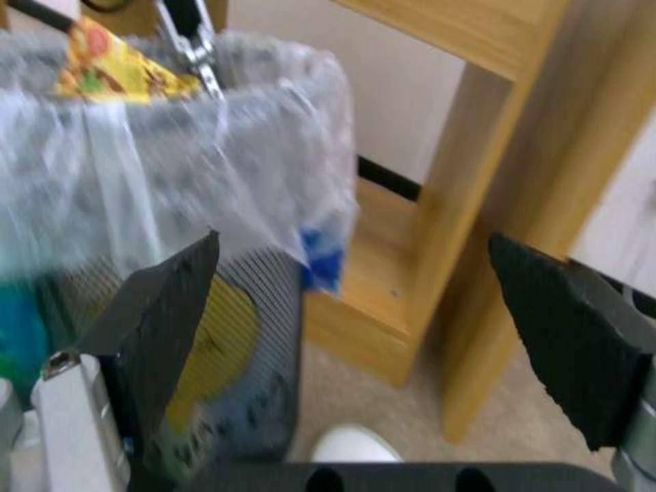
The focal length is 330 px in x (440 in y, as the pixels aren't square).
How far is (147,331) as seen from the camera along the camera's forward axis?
2.97 inches

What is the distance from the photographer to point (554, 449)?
0.587 m

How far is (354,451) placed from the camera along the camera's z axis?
1.499 feet

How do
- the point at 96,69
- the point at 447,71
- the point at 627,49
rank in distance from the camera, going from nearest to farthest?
the point at 96,69, the point at 627,49, the point at 447,71

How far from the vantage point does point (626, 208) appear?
96.1 centimetres

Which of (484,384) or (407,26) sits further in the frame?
(484,384)

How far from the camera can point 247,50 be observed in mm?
283

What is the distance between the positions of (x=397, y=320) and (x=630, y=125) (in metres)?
0.334

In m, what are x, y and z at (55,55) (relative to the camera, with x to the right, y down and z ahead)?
(-0.199, -0.103, 0.239)

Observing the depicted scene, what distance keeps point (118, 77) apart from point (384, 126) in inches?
35.57

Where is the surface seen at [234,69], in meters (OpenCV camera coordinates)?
(-0.083, -0.117, 0.293)

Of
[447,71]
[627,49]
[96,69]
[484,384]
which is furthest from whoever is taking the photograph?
[447,71]

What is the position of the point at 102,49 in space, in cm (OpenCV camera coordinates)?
(-16.0, -10.4, 23.2)

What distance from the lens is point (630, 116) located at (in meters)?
0.321

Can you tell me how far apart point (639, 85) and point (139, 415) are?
0.441m

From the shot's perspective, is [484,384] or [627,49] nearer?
[627,49]

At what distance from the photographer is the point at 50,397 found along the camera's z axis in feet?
0.198

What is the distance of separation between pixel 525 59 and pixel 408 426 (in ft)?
1.355

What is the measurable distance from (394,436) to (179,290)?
1.601ft

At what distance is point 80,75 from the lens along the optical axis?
0.766ft

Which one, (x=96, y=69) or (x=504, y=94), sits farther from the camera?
(x=504, y=94)

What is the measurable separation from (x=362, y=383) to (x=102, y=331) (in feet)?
1.671

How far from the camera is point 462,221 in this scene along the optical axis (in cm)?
43.1
